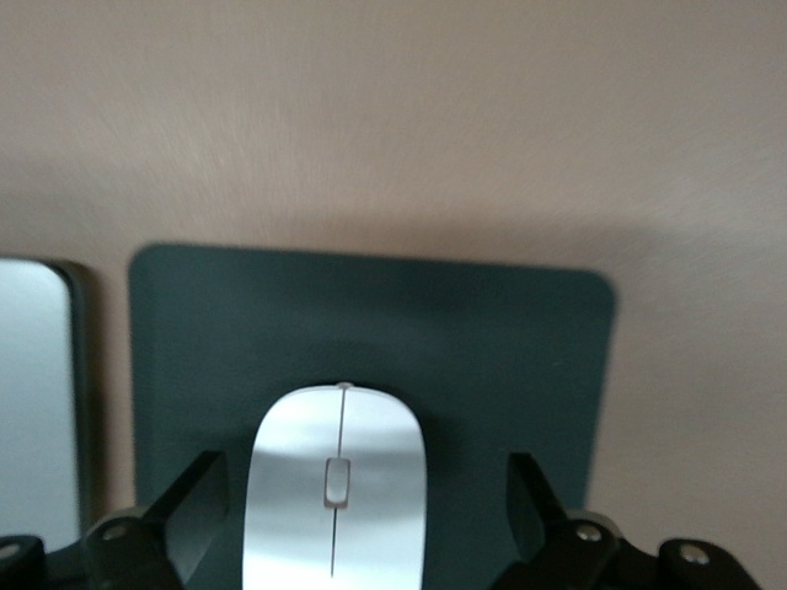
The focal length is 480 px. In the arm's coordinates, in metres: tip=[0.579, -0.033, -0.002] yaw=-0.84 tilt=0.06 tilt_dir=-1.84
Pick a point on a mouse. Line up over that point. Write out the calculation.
Mouse: pixel (335, 516)
Spot straight below the gripper: (367, 480)
Error right in the picture ≈ -0.010 m
Error up in the picture ≈ -0.006 m
Picture right, in the arm's axes = (cos(yaw), sin(yaw)) = (cos(-0.84), sin(-0.84)) = (0.667, -0.745)
Picture up, in the arm's axes = (-sin(yaw), cos(yaw)) = (0.745, 0.667)
Move = error right * picture right + error up * picture up = -0.010 * (0.667, -0.745) + (-0.006) * (0.745, 0.667) = (-0.011, 0.003) m
Goal = tip + move = (0.579, -0.033) + (-0.011, 0.003) = (0.568, -0.030) m
Distance to move = sqrt((-0.011)^2 + 0.003^2) = 0.011 m
Lined up already (within 0.02 m)? 0.011 < 0.02, so yes
